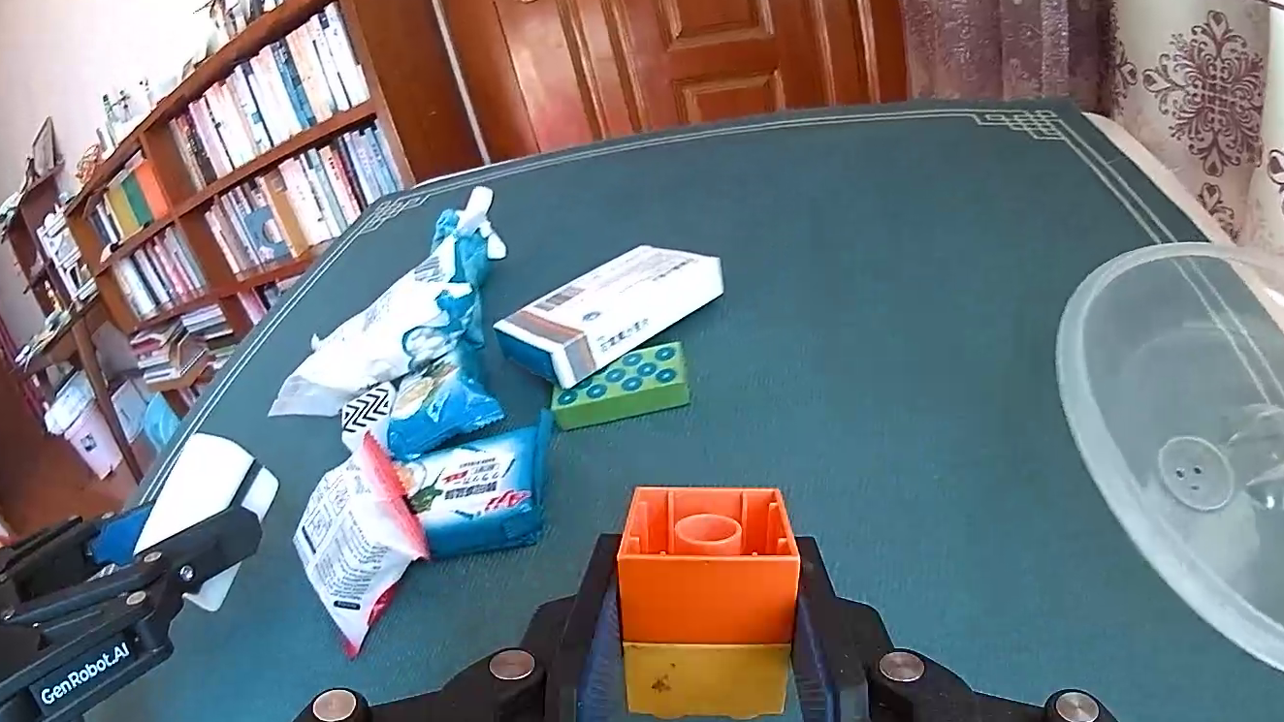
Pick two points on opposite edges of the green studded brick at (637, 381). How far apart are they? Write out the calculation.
Physical size ~ 6.2 cm
Edges: (552, 400), (686, 371)
Apparent size = sqrt((686 - 552)**2 + (400 - 371)**2) = 137 px
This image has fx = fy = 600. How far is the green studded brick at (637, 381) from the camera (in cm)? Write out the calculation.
Depth = focal length * physical size / apparent size = 600 * 6.2 / 137 = 27.2 cm
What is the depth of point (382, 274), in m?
0.454
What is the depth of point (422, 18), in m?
0.865
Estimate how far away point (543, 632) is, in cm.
8.6
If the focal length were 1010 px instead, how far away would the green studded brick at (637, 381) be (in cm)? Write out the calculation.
Depth = focal length * physical size / apparent size = 1010 * 6.2 / 137 = 45.7 cm
